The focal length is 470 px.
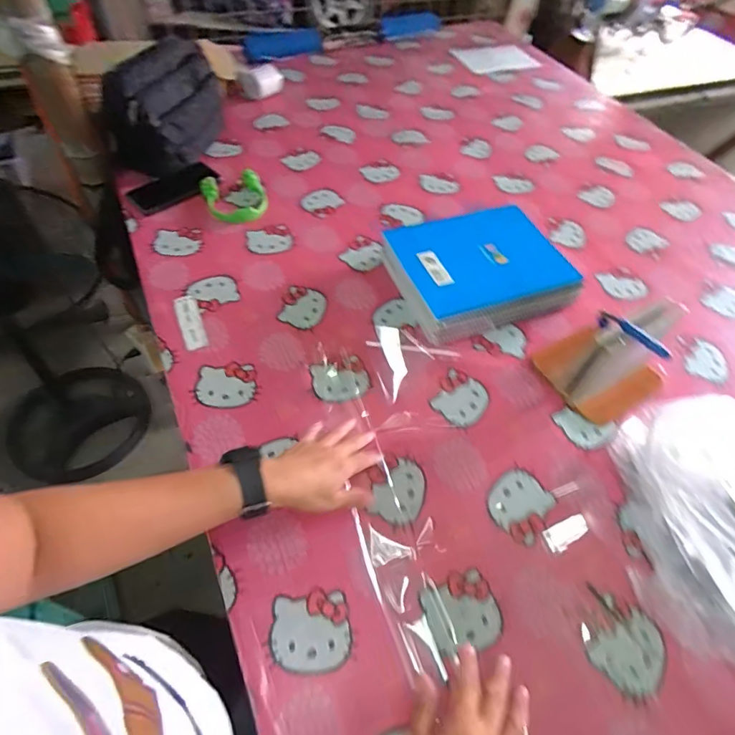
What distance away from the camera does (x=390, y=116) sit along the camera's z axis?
1.094 m

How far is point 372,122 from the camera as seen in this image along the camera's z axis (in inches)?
42.85

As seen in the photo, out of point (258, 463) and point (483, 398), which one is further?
point (483, 398)

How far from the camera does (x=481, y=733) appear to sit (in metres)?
0.352

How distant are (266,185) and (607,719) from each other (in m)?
0.913

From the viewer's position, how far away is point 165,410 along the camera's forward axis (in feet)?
5.129

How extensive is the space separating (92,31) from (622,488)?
1402 mm

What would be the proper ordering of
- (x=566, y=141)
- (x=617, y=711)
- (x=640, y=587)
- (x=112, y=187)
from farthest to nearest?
(x=566, y=141), (x=112, y=187), (x=640, y=587), (x=617, y=711)

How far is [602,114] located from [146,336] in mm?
1250

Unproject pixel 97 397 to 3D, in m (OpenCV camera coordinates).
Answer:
(-0.891, 0.101, 1.559)

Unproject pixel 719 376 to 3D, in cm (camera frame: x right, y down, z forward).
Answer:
(51.3, 1.3, 68.8)

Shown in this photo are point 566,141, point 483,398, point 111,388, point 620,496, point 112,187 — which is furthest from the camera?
point 111,388

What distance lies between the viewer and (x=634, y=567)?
51.5 centimetres

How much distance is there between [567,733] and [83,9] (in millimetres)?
1513

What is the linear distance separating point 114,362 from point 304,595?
4.434 ft

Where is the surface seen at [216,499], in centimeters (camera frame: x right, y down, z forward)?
(-13.2, 11.5, 41.2)

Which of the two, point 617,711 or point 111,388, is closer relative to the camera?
point 617,711

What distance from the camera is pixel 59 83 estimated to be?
769mm

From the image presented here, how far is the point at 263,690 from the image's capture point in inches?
17.21

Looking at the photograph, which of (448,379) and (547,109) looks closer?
(448,379)

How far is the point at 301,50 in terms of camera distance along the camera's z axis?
1235 millimetres

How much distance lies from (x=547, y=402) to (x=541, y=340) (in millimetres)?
115

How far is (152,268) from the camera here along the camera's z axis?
765 mm
